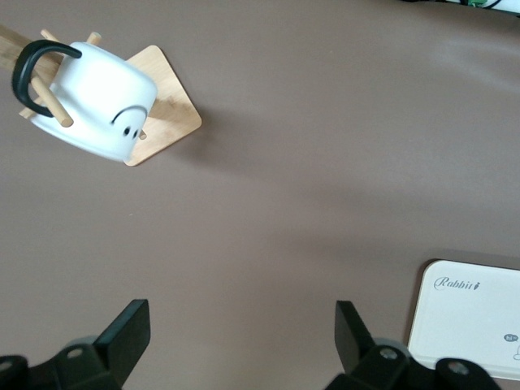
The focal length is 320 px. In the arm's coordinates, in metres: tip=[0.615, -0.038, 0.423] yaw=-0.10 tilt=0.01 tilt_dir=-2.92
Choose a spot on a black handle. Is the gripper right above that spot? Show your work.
Black handle: pixel (31, 53)
Spot straight below the gripper: (258, 211)
Offset right in the image ≈ -0.170 m
Offset up in the image ≈ 0.173 m
Image right, in the arm's axes = (cos(yaw), sin(yaw)) = (cos(-0.10), sin(-0.10)) = (0.995, -0.100)
Image up, in the arm's axes = (-sin(yaw), cos(yaw)) = (0.100, 0.995)
Move = offset right × image right + offset up × image up = -0.170 × (0.995, -0.100) + 0.173 × (0.100, 0.995) = (-0.152, 0.189) m
New position = tip + move = (0.615, -0.038) + (-0.152, 0.189) = (0.463, 0.151) m
Length of the move = √((-0.152)² + 0.189²) = 0.243 m
Lined up (within 0.02 m)? 0.243 ≥ 0.02, so no
